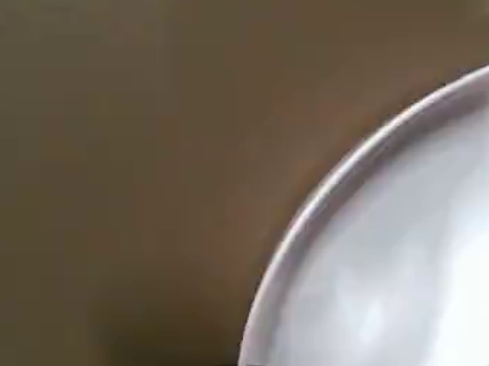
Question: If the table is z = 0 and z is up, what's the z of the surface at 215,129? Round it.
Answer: About 0 centimetres.

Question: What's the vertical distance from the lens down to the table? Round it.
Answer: About 14 centimetres.

